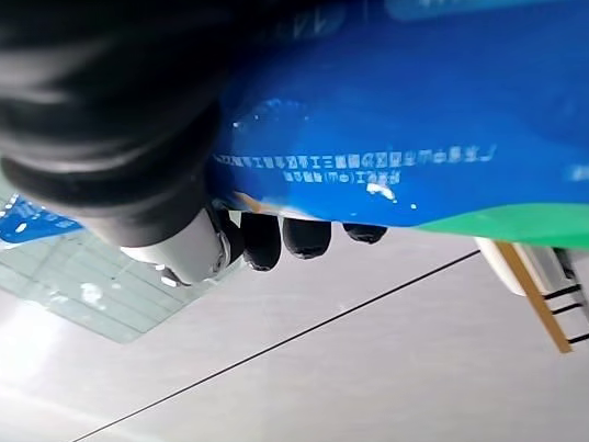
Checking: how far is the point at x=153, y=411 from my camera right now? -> Around 84.9cm.
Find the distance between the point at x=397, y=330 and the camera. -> It's 61.9cm away.
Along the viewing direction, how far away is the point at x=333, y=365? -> The depth is 70.5cm.
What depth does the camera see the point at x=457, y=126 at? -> 6.6cm.
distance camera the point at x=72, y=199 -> Depth: 7.3cm.
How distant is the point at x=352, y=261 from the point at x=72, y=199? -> Just about 46.1cm.
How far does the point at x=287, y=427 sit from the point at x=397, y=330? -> 50.0cm
